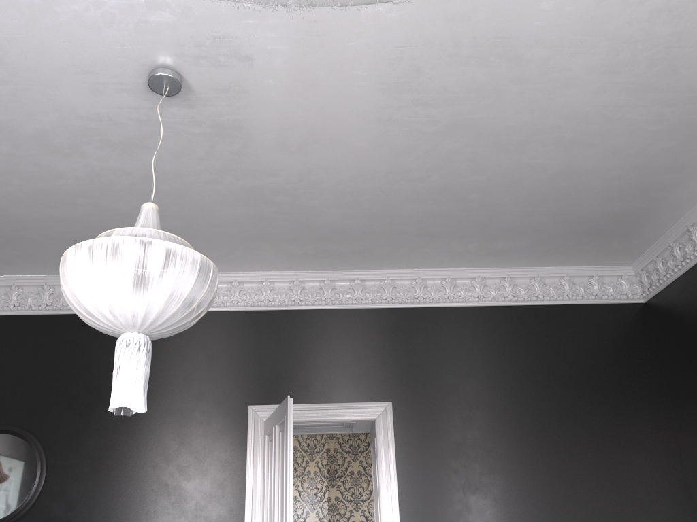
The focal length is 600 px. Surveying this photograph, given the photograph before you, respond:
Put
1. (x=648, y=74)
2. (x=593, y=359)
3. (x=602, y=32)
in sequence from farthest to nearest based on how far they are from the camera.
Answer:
1. (x=593, y=359)
2. (x=648, y=74)
3. (x=602, y=32)

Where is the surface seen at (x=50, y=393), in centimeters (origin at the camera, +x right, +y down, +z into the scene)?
(-287, 116, 582)

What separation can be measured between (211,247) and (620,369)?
4.28 metres

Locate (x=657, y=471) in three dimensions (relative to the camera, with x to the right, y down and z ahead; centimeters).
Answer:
(294, 189, 574)

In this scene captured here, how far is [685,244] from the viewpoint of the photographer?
566cm

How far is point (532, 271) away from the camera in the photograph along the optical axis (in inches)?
255

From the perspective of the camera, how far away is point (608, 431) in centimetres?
588

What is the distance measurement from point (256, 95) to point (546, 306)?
13.1 feet

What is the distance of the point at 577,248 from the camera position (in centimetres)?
608

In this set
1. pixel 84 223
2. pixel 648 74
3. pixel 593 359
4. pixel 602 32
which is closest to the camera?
pixel 602 32

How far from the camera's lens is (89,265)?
110 inches

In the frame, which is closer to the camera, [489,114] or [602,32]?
[602,32]

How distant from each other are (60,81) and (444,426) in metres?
4.35

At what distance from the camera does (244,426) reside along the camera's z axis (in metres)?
5.76

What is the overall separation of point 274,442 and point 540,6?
12.7 ft

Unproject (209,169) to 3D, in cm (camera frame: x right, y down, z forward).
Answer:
(-106, -79, 460)

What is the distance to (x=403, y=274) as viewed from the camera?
6399 millimetres

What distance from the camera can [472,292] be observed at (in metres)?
6.39

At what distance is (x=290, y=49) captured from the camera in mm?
3530

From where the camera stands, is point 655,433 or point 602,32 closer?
point 602,32

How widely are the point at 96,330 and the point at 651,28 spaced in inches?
213

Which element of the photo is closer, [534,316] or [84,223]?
[84,223]

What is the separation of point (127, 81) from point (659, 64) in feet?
10.8
